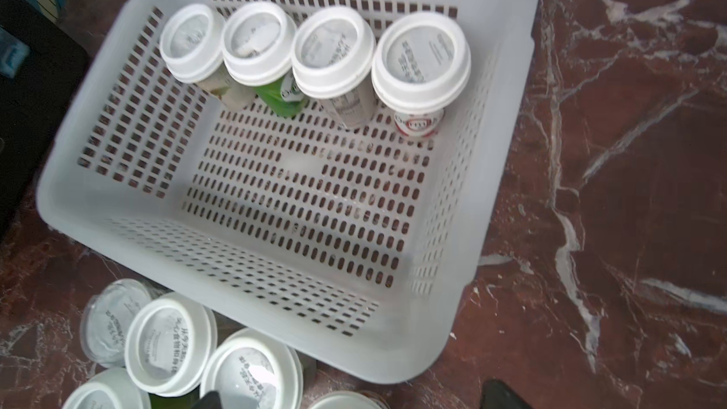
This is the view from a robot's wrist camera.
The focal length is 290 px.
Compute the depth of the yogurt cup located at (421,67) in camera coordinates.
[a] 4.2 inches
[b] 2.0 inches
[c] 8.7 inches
c
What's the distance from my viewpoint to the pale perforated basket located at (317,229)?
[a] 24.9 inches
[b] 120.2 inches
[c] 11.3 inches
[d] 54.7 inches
c
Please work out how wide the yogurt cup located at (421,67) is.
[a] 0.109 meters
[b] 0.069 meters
b
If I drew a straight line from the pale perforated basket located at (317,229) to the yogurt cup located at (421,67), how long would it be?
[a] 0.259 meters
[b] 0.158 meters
b
